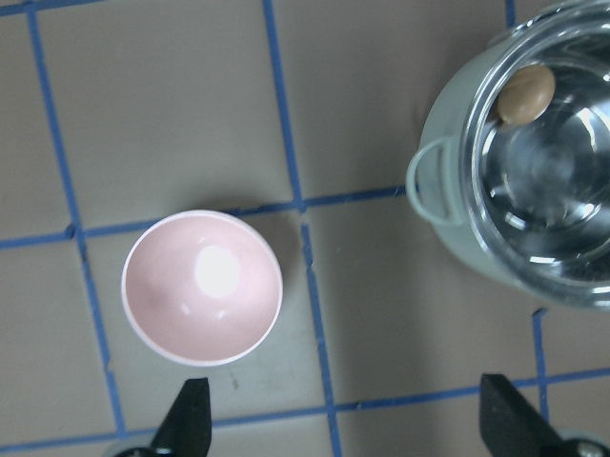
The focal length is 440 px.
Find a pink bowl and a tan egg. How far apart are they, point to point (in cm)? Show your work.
Pink bowl: pixel (202, 281), depth ≈ 47.8 cm
Tan egg: pixel (526, 95), depth ≈ 39.9 cm
Offset in the image plane ≈ 36.0 cm
Depth offset = 47.8 − 39.9 = 7.9 cm
Straight-line distance = √(offset in the image plane² + depth offset²) = √(36.0² + 7.9²) = 36.9 cm
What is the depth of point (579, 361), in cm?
49.7
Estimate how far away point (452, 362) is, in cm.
50.2
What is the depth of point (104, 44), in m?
0.465
